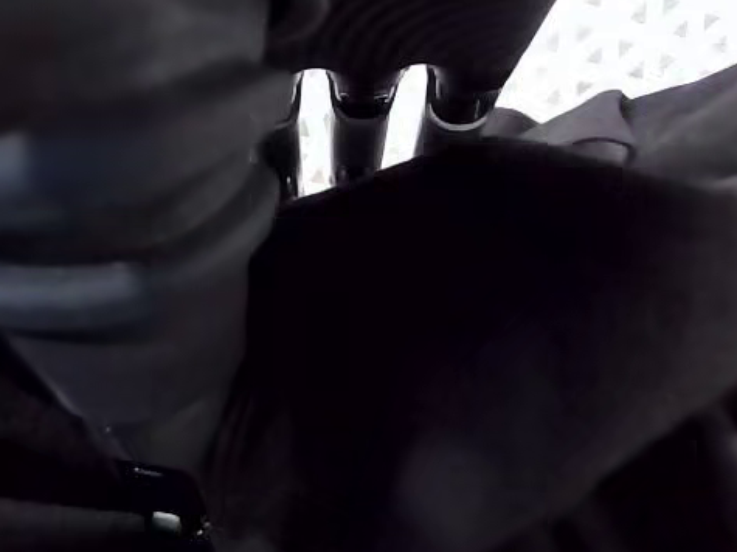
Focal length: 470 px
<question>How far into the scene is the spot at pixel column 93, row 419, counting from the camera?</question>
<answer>Estimated at 7.9cm.</answer>
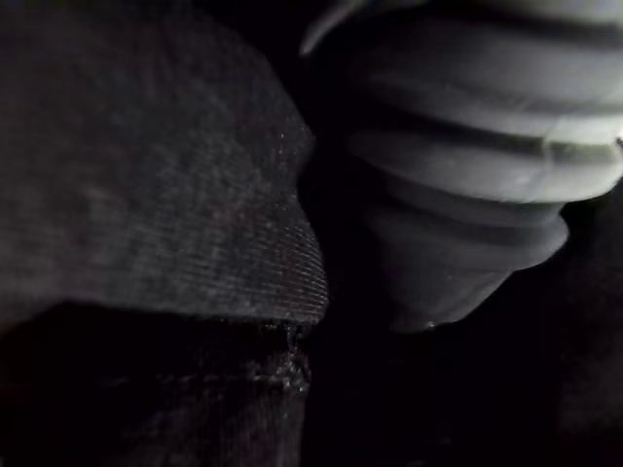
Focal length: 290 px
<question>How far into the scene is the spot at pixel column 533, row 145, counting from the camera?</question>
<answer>Estimated at 5.8cm.</answer>
